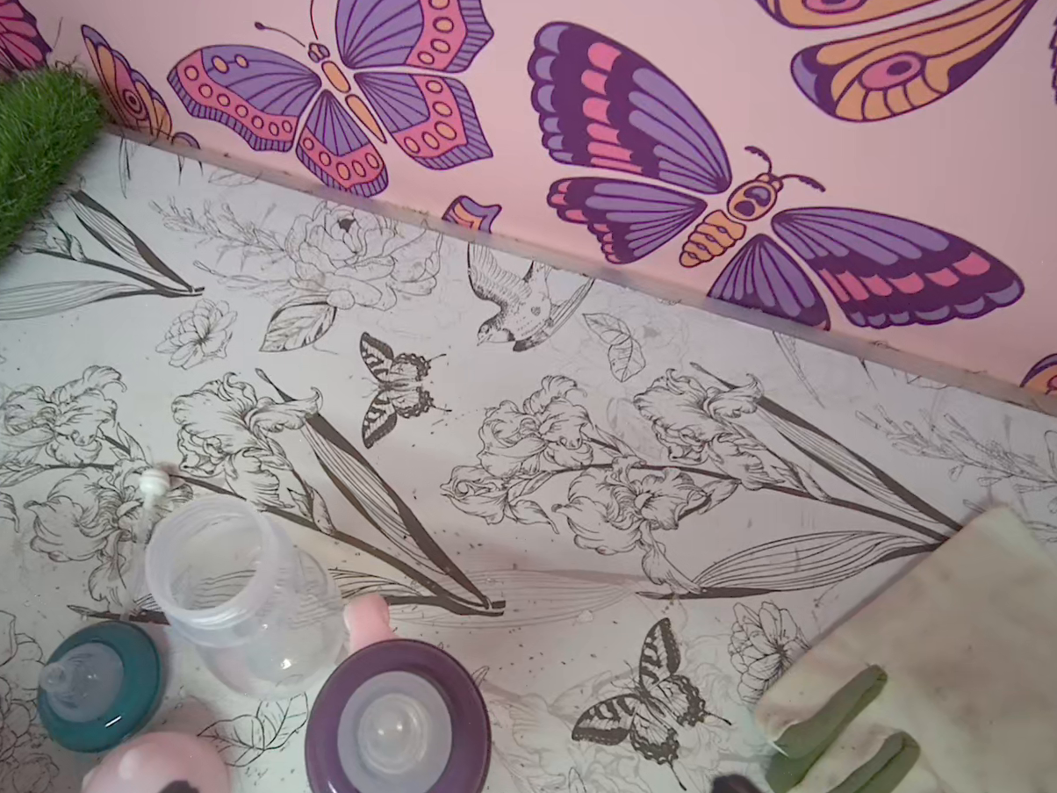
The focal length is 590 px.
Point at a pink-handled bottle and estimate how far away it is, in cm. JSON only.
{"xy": [400, 726], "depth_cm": 20.4}
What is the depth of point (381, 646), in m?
0.223
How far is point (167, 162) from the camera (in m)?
0.552
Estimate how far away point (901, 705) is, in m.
0.343
